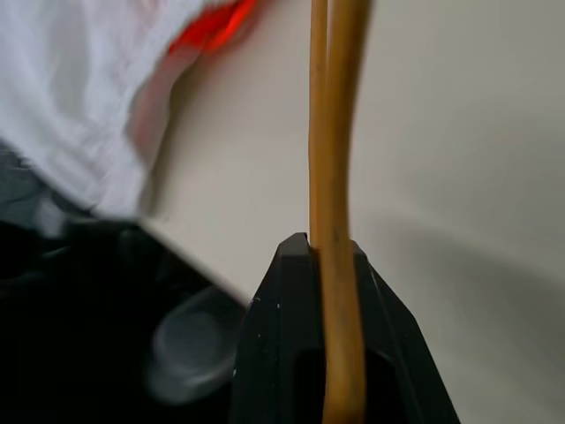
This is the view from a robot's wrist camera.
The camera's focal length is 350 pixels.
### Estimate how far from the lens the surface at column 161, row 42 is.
0.177 m

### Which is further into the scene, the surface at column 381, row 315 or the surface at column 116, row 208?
the surface at column 116, row 208

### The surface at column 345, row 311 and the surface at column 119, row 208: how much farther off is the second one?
0.134 m

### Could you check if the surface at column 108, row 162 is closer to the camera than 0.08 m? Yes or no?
no

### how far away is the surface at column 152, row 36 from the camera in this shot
0.180 m

